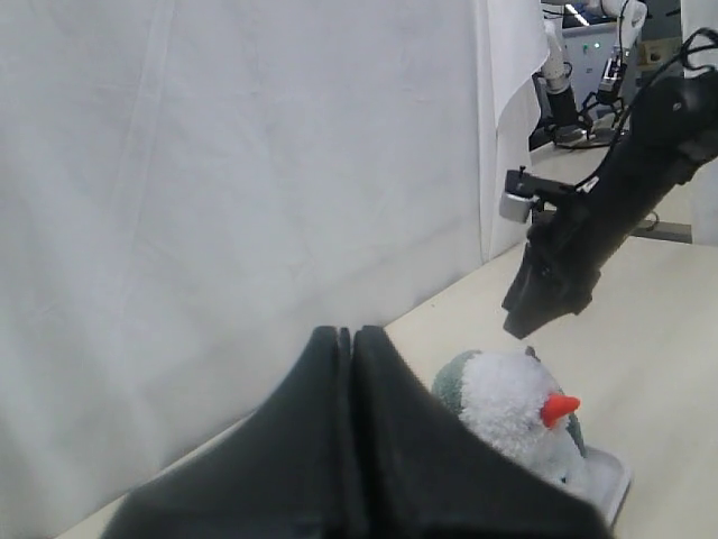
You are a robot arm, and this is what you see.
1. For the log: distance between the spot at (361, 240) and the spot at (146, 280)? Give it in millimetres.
361
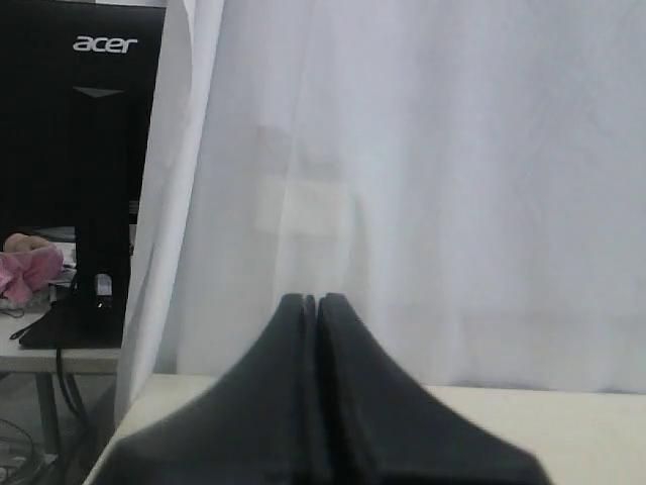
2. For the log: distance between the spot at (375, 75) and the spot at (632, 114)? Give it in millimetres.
350
